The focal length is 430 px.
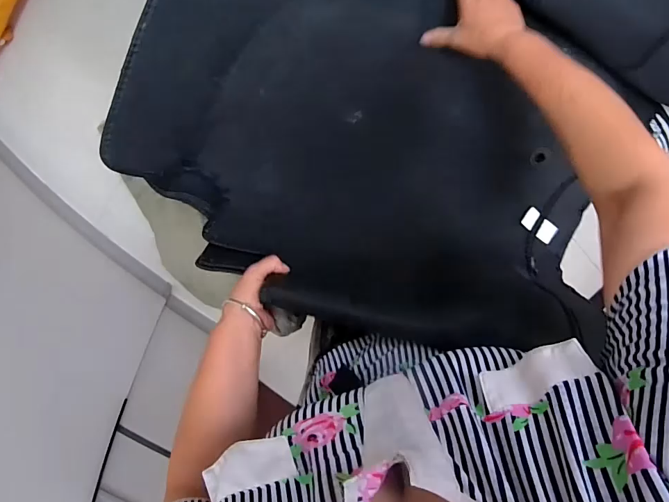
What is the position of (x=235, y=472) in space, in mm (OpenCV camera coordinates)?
(-78, 166, 282)

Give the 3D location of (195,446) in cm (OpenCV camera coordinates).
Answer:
(-15.1, 20.9, 40.2)

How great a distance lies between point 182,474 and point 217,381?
117 mm

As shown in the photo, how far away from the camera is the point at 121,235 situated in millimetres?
1253

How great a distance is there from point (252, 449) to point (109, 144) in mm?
463

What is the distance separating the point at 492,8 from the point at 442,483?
0.48 meters

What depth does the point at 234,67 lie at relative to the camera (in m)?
0.56

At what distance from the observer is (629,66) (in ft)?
1.62

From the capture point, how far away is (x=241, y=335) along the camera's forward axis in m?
0.49

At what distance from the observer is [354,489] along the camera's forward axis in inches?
8.66

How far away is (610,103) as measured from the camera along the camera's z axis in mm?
302

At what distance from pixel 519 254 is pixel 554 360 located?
466mm

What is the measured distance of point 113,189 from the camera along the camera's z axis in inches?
46.95

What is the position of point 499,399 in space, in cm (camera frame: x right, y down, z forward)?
(10.4, 10.1, 25.5)

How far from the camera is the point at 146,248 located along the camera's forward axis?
131.5cm

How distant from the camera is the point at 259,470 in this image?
0.28 meters

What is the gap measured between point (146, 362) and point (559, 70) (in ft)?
3.72
